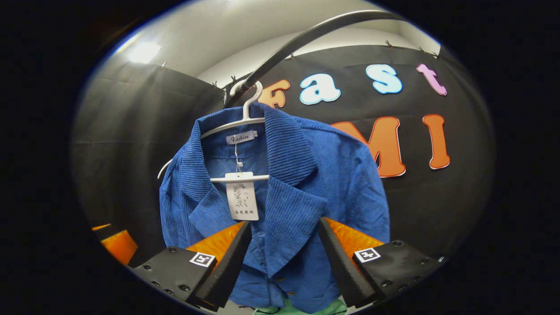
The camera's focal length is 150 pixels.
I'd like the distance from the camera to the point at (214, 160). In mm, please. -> About 260mm.
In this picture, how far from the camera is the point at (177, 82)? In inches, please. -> About 30.8in.
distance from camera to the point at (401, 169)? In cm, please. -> About 51.4cm.
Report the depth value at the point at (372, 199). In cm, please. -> About 18.2cm.
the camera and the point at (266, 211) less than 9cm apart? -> Nope.
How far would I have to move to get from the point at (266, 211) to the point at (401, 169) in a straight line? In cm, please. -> About 68.5cm.
